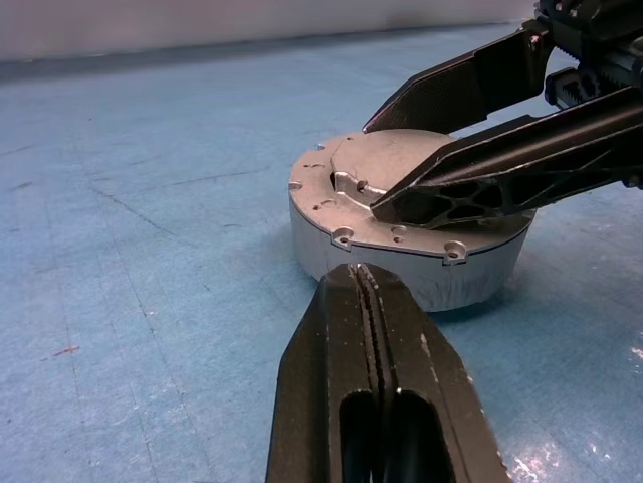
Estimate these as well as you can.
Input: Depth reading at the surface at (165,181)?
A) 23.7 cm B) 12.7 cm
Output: A) 23.7 cm
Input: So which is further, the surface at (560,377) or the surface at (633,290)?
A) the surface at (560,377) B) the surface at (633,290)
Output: B) the surface at (633,290)
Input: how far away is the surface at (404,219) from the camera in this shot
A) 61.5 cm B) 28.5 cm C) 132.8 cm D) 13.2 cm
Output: D) 13.2 cm
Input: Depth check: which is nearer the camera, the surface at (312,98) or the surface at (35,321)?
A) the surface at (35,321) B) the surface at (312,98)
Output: A) the surface at (35,321)
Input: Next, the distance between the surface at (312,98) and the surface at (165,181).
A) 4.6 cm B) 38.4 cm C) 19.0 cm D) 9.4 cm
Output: C) 19.0 cm
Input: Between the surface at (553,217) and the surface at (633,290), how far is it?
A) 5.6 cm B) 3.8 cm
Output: A) 5.6 cm
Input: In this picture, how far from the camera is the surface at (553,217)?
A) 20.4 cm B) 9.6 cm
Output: A) 20.4 cm
